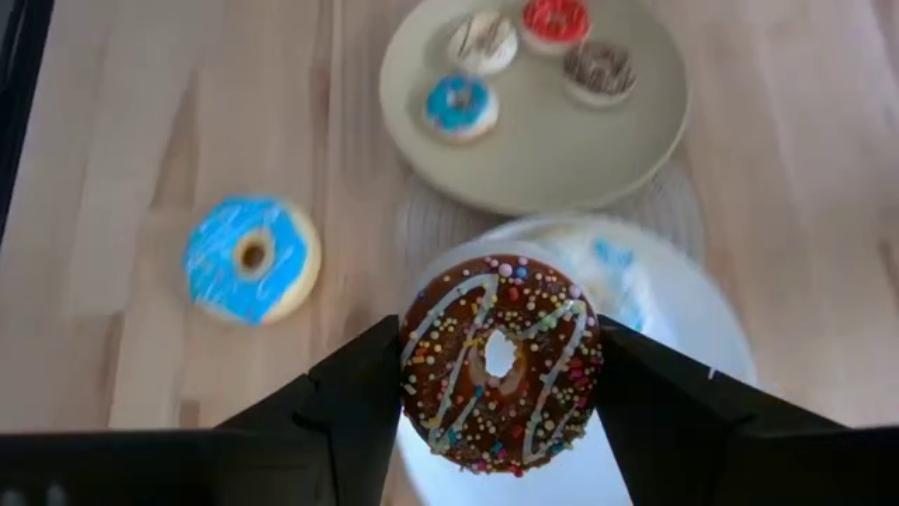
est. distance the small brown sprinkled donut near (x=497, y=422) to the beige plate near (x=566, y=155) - 24 centimeters
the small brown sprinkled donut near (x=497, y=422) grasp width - 4 centimeters
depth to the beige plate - 30 centimeters
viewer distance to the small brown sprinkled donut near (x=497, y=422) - 9 centimeters
